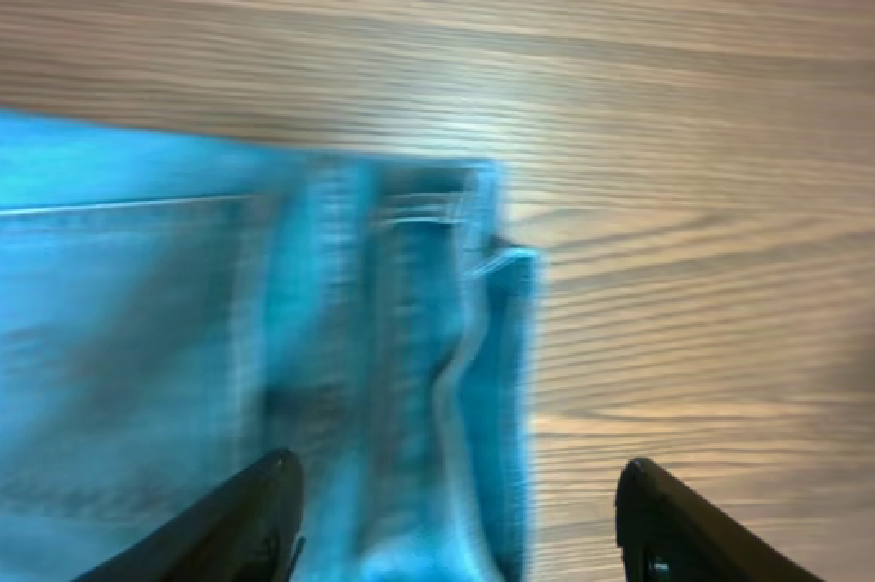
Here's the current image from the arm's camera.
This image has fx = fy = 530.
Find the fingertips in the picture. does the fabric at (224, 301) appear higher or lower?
higher
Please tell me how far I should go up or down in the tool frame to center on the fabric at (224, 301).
5.0 cm down
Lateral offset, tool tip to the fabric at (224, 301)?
11.9 cm left
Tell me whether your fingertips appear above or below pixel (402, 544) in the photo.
above
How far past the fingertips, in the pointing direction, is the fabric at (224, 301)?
16.4 cm
